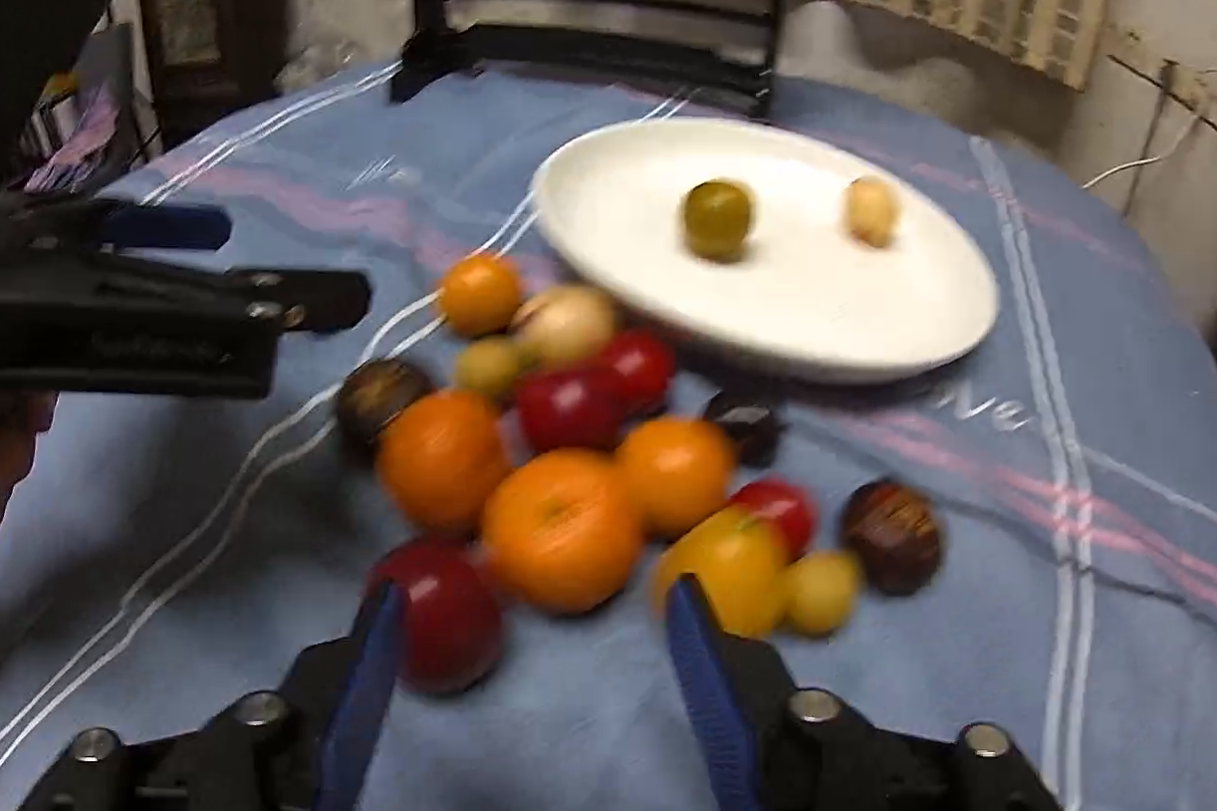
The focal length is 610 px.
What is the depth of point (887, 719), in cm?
15.0
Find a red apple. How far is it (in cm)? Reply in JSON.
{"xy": [451, 613], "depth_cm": 14.8}
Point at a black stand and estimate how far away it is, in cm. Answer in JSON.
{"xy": [435, 51], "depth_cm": 53.9}
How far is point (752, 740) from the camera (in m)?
0.07
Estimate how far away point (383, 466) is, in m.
0.19
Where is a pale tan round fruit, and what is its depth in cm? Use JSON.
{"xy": [872, 208], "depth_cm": 30.3}
